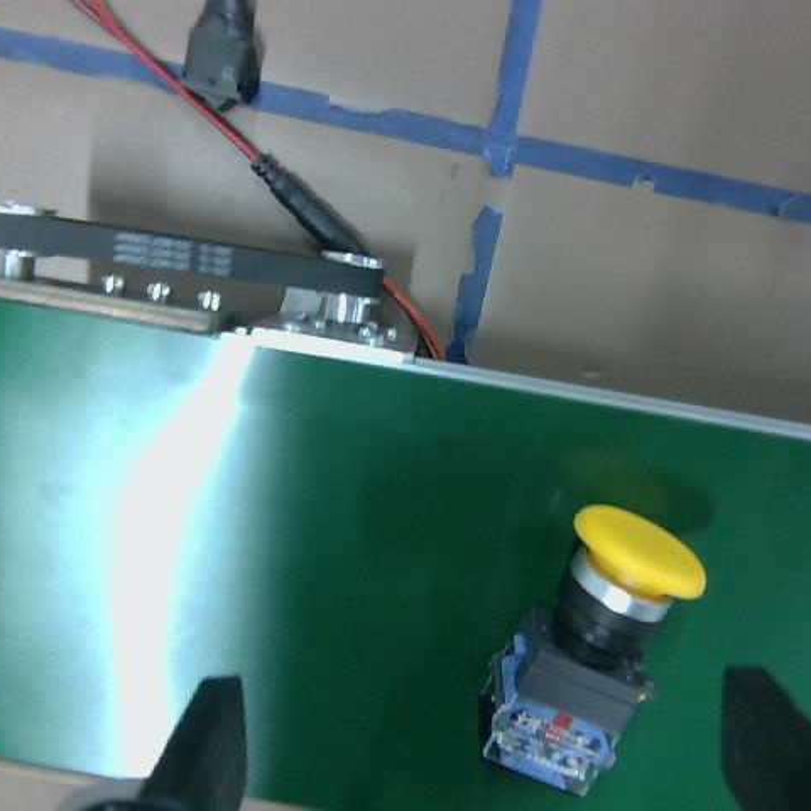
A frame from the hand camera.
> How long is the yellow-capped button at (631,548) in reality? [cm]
I make the yellow-capped button at (631,548) about 3.7 cm.
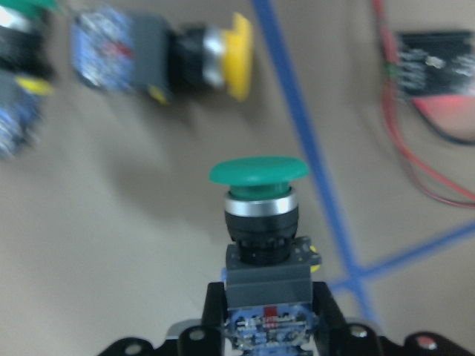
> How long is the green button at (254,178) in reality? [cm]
I make the green button at (254,178) about 3.4 cm.
